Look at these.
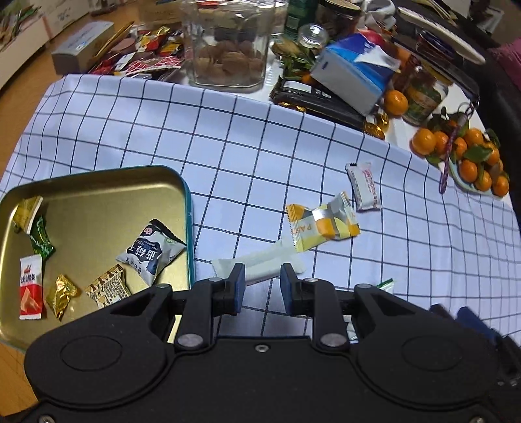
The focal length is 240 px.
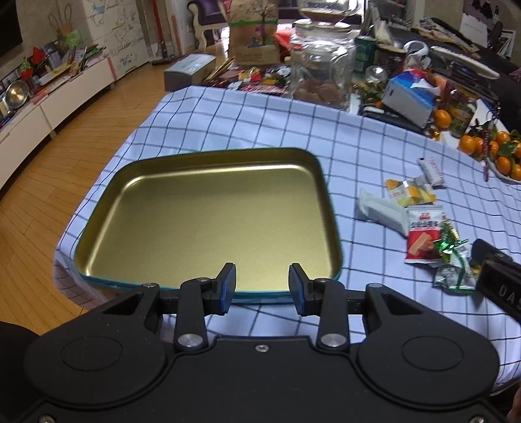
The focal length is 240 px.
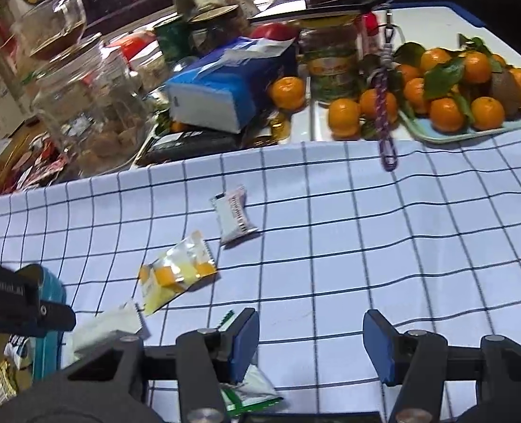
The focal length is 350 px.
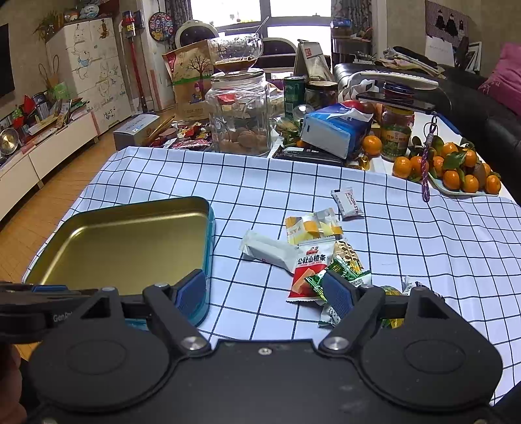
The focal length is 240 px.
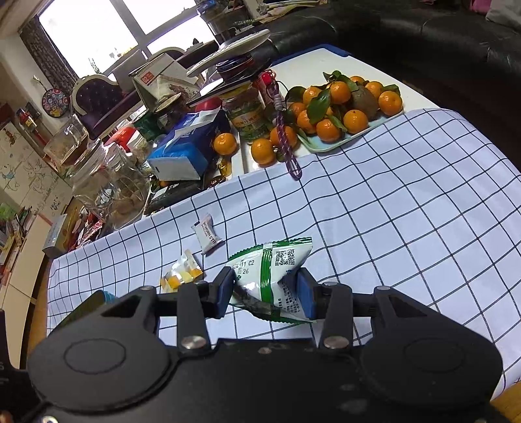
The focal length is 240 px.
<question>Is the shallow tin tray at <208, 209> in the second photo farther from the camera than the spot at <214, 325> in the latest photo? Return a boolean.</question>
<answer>true</answer>
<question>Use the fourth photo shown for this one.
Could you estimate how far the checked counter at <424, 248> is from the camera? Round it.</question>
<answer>around 0.29 metres</answer>
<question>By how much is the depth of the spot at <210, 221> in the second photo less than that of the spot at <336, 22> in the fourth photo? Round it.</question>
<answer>1.24 metres</answer>
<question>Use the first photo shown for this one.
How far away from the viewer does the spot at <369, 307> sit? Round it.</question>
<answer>around 0.07 metres</answer>
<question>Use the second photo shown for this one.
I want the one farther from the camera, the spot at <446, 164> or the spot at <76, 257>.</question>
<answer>the spot at <446, 164></answer>
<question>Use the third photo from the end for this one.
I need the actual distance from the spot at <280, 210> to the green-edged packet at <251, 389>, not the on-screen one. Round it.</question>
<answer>around 0.17 metres</answer>
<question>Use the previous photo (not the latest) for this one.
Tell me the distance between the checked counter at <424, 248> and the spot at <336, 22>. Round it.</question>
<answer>around 2.14 metres</answer>
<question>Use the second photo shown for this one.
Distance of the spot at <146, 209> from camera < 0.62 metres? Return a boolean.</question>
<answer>true</answer>
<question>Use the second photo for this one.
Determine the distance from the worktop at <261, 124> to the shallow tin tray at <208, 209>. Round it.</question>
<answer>around 0.17 metres</answer>
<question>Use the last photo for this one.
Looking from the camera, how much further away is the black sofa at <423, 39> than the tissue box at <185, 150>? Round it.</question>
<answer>around 0.12 metres</answer>
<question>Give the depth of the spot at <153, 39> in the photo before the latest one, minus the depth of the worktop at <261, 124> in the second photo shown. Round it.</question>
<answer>1.42 metres</answer>
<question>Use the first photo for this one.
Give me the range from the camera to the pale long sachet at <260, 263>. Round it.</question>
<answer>around 0.24 metres</answer>
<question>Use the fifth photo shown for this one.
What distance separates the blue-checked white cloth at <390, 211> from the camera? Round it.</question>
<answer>around 0.26 metres</answer>
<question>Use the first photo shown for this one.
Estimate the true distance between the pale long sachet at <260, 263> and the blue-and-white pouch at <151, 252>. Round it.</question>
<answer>around 0.11 metres</answer>
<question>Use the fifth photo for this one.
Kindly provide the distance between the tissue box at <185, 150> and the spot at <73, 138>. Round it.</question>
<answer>around 0.23 metres</answer>
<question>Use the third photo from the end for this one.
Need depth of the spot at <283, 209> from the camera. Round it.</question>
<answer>around 0.33 metres</answer>
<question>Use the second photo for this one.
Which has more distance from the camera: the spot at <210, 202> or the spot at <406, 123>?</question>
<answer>the spot at <406, 123></answer>
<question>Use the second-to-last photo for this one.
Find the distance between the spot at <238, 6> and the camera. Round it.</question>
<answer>around 2.03 metres</answer>
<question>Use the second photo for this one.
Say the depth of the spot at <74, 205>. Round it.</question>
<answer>around 0.76 metres</answer>
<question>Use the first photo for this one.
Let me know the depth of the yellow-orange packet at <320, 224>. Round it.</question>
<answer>around 0.24 metres</answer>
